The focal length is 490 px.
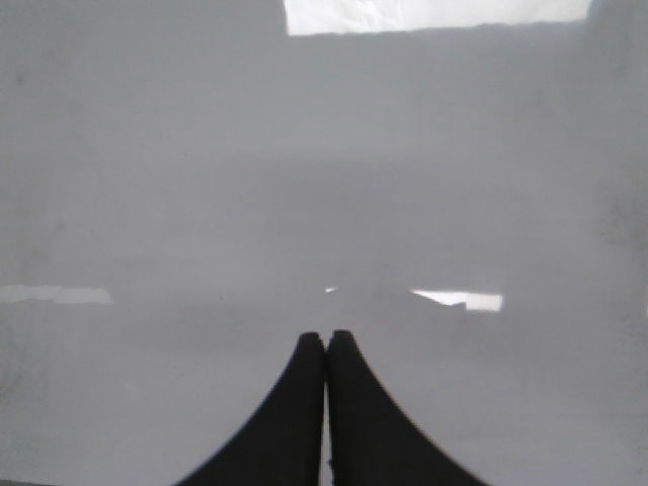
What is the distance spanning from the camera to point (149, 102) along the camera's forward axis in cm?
26.7

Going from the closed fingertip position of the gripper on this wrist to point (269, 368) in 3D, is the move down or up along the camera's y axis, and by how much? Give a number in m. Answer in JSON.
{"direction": "down", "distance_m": 0.039}

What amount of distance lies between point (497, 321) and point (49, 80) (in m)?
0.269

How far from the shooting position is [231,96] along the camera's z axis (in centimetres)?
26.2

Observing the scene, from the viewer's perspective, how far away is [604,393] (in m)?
0.240

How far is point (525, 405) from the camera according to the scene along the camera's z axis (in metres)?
0.244

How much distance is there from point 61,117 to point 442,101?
0.204m

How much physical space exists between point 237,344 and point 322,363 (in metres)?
0.173

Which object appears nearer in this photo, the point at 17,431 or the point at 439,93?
the point at 439,93

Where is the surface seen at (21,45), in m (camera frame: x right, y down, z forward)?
(-0.169, -0.103, 0.275)

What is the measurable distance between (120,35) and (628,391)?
0.314m

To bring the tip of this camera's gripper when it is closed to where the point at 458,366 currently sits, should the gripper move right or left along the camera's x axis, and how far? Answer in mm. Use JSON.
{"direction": "right", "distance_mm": 64}

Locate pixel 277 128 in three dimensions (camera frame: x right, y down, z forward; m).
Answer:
(-0.026, -0.054, 0.259)

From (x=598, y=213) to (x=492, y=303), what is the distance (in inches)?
2.62

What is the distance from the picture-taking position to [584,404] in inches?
9.51

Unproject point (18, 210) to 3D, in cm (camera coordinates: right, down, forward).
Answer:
(-16.9, -1.2, 27.3)

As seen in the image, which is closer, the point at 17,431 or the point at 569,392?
the point at 569,392

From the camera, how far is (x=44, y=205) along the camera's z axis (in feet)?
0.892

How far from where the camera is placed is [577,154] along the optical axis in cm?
24.3

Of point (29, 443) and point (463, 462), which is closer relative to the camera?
point (463, 462)

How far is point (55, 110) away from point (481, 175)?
0.229m

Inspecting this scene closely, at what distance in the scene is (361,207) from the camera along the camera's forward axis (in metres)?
0.254

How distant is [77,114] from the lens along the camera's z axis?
0.271 metres

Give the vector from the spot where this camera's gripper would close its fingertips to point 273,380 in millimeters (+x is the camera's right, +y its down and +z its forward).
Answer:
(-29, 45, 141)

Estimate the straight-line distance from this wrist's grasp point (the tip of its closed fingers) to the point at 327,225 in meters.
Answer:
0.143
